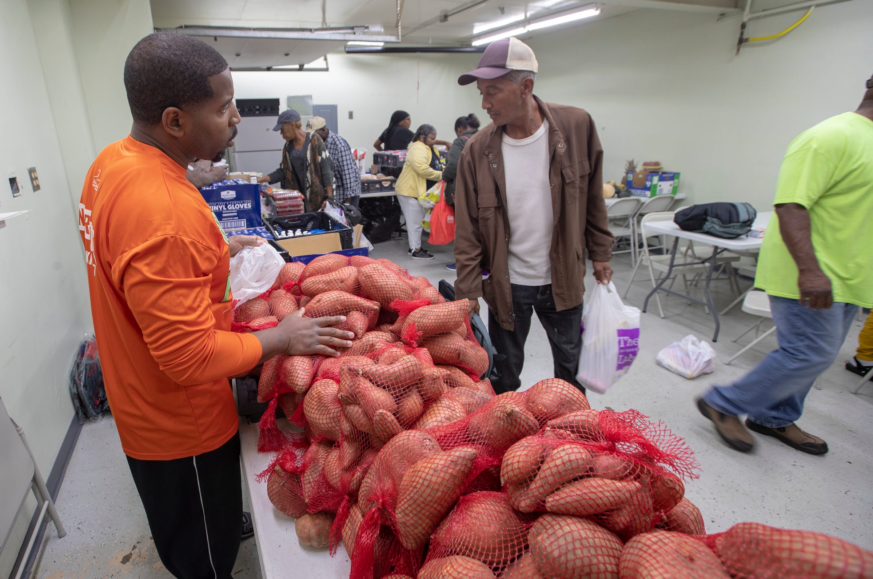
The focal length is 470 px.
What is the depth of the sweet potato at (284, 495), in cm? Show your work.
Edge pixels: (277, 465), (292, 517)
Real span: about 13.2 cm
Span in pixels = sqrt((292 - 277)^2 + (517 - 465)^2) = 54 px
Depth = focal length * real span / span in pixels = 470 * 13.2 / 54 = 114.9 cm
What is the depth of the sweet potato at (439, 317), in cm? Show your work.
Edge pixels: (403, 329), (468, 310)
Real span: about 19.7 cm
Span in pixels = sqrt((468 - 403)^2 + (329 - 310)^2) = 68 px
Depth = focal length * real span / span in pixels = 470 * 19.7 / 68 = 136.2 cm
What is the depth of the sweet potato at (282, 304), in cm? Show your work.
Edge pixels: (273, 290), (288, 314)
Real span: about 9.7 cm
Span in pixels = sqrt((288 - 273)^2 + (314 - 290)^2) = 28 px
Depth = focal length * real span / span in pixels = 470 * 9.7 / 28 = 162.8 cm
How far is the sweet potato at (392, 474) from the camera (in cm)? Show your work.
Edge pixels: (425, 431), (364, 513)
Real span: about 19.8 cm
Span in pixels = sqrt((425 - 364)^2 + (513 - 431)^2) = 102 px
Depth = focal length * real span / span in pixels = 470 * 19.8 / 102 = 91.2 cm
